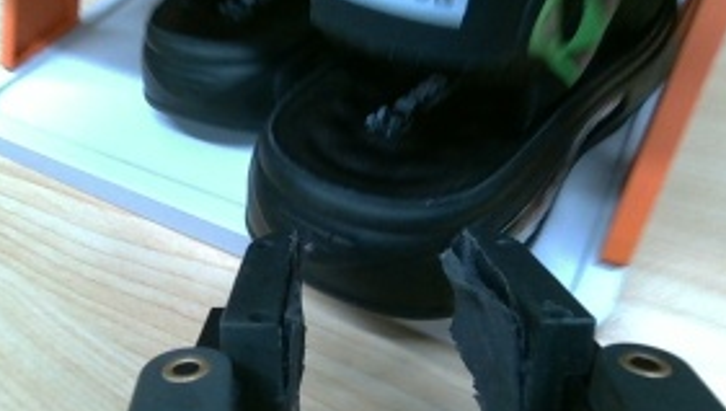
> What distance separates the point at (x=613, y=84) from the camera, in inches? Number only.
6.2
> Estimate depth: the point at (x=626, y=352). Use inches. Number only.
2.8
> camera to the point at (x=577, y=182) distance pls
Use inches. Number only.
6.5
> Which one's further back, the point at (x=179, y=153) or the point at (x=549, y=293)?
point at (x=179, y=153)
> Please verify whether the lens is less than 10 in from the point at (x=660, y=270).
yes
